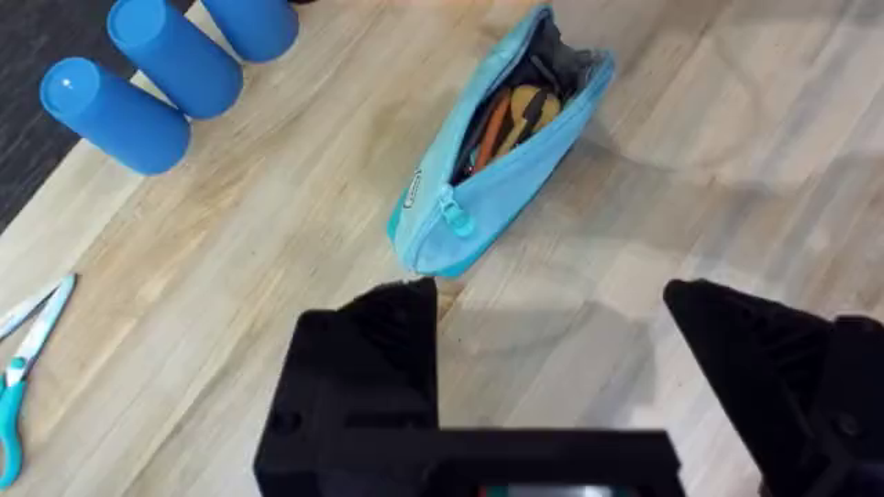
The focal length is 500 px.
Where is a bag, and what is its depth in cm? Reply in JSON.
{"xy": [459, 209], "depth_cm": 35.8}
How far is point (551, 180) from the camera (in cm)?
44.7
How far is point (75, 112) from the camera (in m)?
0.397
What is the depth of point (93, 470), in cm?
44.2
